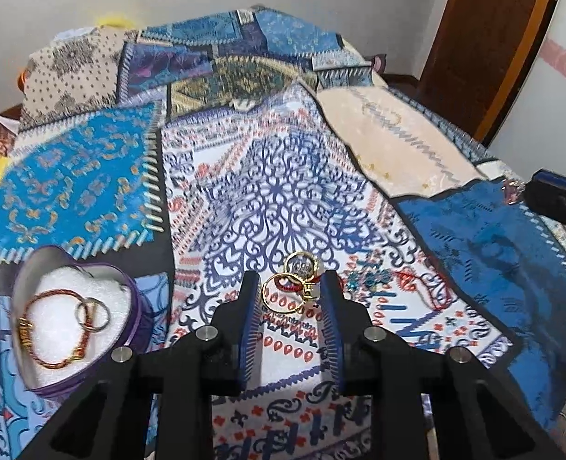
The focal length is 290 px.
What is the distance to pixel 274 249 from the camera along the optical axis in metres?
0.158

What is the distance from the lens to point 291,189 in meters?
0.181

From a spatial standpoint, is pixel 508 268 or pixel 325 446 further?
pixel 508 268

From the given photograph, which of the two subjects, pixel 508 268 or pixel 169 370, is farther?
pixel 508 268

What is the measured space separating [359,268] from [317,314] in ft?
0.125

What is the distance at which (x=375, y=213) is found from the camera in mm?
183

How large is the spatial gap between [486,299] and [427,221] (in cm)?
7.1

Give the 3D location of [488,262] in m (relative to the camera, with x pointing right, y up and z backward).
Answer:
(0.139, -0.025, -0.157)

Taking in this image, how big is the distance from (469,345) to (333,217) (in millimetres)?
113

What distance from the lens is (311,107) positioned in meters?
0.256

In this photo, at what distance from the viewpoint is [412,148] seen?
269 mm

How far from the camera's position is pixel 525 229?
0.204 m

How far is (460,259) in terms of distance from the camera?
161 mm

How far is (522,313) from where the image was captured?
0.118 m

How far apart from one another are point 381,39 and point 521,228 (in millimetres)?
1898

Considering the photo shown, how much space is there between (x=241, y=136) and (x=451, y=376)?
24.8 centimetres

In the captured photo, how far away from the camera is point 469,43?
1.251 metres

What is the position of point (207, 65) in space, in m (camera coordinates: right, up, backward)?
(-0.127, 0.266, -0.400)

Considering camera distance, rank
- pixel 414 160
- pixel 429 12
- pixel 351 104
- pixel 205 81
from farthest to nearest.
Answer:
pixel 429 12 > pixel 205 81 > pixel 351 104 > pixel 414 160

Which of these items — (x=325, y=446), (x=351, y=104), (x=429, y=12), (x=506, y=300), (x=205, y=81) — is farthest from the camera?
(x=429, y=12)

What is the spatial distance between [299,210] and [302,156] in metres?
0.049

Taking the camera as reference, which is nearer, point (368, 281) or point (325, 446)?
point (325, 446)

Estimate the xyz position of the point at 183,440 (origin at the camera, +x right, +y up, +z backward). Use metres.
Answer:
(-0.021, -0.044, -0.045)
